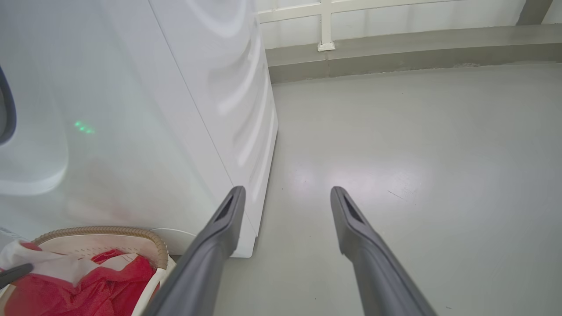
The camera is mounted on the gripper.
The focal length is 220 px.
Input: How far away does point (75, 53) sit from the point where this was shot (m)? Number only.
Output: 0.147
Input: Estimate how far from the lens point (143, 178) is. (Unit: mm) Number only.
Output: 247
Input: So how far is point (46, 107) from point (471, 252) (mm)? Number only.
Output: 645
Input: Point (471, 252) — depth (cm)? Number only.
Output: 37.8
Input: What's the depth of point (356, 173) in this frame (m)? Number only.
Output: 0.548
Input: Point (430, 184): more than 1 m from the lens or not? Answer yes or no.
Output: no
